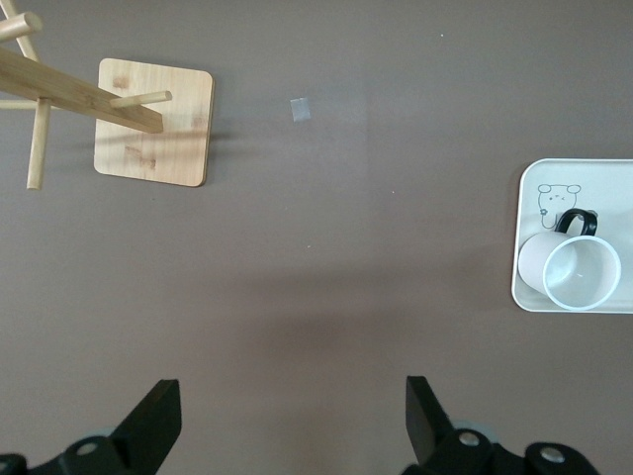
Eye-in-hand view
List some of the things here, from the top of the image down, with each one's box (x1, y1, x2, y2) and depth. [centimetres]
- wooden mug rack: [0, 0, 215, 190], 51.8 cm
- clear tape piece: [290, 98, 311, 123], 54.1 cm
- white tray: [511, 158, 633, 314], 53.9 cm
- white mug: [518, 209, 621, 312], 55.1 cm

